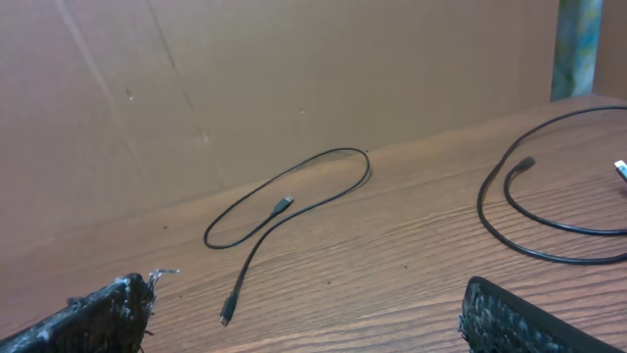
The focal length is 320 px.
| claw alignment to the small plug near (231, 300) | 9.1 centimeters left, 20.6 centimeters down. |
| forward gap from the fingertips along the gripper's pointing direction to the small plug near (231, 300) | 19.5 centimeters. |
